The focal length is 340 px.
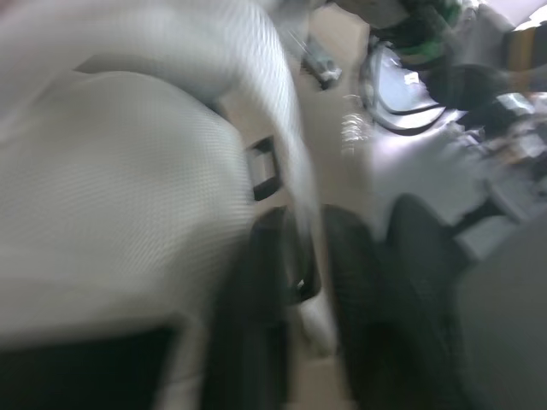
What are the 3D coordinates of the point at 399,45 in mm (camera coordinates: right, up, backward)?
(104, 132, -284)

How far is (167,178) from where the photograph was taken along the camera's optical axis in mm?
83

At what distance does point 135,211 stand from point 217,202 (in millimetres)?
20

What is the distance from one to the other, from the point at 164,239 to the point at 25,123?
0.044 meters

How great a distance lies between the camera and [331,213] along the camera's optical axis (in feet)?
0.282

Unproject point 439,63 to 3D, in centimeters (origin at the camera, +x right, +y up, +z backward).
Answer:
(14.1, 12.0, -29.0)

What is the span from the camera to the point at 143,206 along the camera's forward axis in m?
0.076

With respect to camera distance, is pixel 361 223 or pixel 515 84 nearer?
pixel 361 223

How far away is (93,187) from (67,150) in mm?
12

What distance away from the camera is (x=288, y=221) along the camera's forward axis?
80mm

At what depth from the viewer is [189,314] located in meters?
0.065

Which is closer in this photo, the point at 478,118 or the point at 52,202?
the point at 52,202

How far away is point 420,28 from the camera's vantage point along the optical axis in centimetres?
26.6

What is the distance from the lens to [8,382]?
0.220 ft

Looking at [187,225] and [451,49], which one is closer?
[187,225]

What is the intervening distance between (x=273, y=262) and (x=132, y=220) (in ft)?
0.107

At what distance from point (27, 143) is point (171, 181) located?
3.3 cm

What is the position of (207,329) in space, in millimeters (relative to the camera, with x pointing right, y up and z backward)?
(-13, -24, -62)

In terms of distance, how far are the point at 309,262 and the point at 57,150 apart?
0.064 meters

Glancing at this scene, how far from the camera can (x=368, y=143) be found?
33.9cm

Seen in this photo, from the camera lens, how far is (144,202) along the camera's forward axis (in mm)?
77
